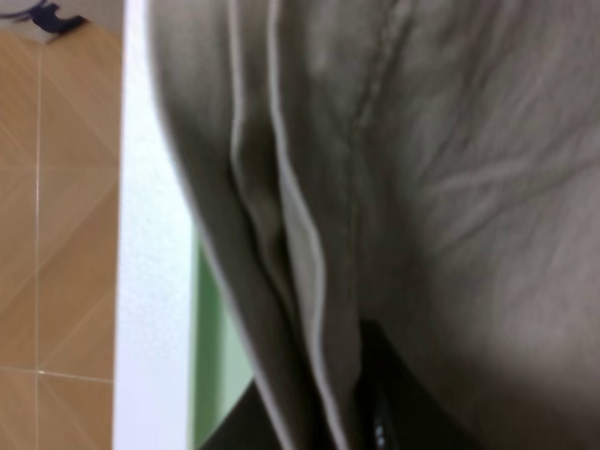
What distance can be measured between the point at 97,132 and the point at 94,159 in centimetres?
5.0

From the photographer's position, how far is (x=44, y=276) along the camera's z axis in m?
1.070

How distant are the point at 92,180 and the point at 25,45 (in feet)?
1.008

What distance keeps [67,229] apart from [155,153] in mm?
924

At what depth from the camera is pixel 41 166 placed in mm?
1084

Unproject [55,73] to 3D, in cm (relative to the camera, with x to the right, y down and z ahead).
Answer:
(-45.8, -28.0, 108.2)

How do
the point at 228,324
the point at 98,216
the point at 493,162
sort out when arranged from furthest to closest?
the point at 98,216 → the point at 228,324 → the point at 493,162

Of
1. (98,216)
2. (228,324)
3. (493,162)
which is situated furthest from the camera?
(98,216)

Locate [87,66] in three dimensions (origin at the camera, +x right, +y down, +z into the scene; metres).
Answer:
(-0.390, -0.288, 1.059)

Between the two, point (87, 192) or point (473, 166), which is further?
point (87, 192)

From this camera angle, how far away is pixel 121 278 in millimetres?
214

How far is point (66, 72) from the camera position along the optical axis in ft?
3.522

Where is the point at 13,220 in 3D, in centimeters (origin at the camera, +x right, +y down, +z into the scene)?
(-54.7, -0.4, 110.1)

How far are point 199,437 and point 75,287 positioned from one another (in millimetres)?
927

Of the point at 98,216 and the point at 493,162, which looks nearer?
the point at 493,162

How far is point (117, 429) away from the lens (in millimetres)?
214

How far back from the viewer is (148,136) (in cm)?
21.1

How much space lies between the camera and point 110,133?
41.14 inches

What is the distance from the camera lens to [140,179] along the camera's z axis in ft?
0.696

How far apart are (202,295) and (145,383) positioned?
0.154ft

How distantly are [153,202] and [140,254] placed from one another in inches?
0.78

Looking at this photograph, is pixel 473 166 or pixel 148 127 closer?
pixel 473 166

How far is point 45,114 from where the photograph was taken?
3.571ft
